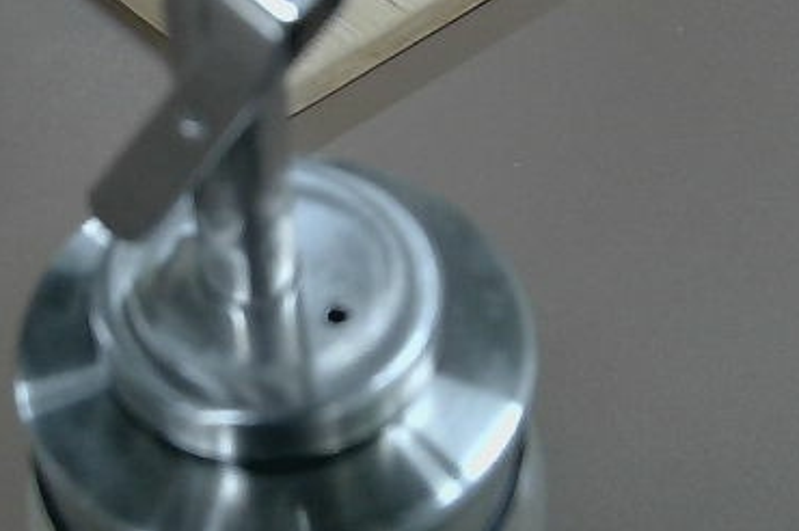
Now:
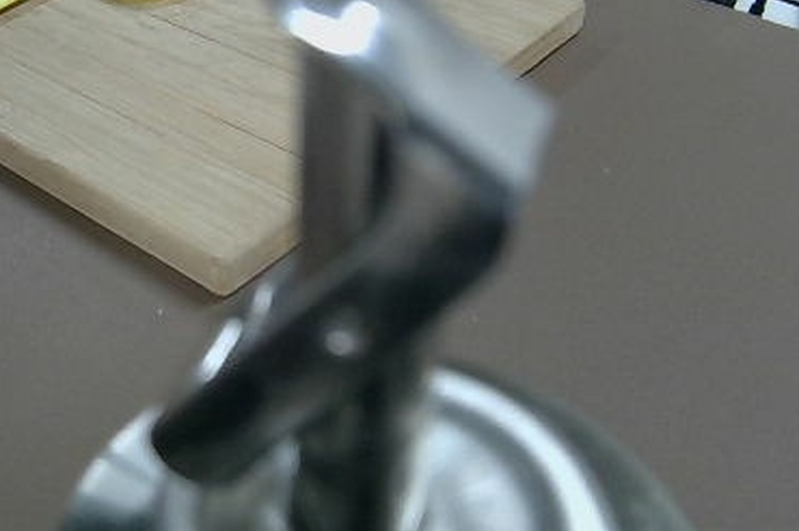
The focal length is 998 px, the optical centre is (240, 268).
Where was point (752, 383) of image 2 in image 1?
[776, 249]
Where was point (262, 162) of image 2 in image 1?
out of view
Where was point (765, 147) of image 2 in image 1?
out of view
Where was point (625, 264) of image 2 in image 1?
[677, 124]
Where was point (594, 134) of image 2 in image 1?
out of view
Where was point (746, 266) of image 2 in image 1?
out of view
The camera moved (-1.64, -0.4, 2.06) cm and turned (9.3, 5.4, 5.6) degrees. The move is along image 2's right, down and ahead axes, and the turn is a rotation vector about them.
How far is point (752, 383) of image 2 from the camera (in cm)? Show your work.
Same point in image 1: (776, 249)
Lens distortion: small
Without the rotation = (776, 249) rotated by (-9.3, -5.4, -5.6) degrees = (667, 363)
Parallax in x = 667 - 752 = -85 px
Pixels from centre = 667 - 240 = 427 px
Depth = (focal length × move right - pixels from centre × move ahead) / parallax = (998 × (-1.64) - 427 × 2.06) / (-85) = (-1636.72 - 879.62) / (-85) = -2516.34 / (-85) = 29.6 cm
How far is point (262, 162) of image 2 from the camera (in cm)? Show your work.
Same point in image 1: out of view, so can't triangulate
Depth by eye ≈ 37.6 cm
